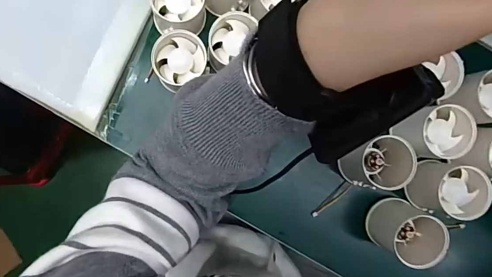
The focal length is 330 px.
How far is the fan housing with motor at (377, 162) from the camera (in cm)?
32.9
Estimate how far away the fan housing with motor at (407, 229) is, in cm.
33.0
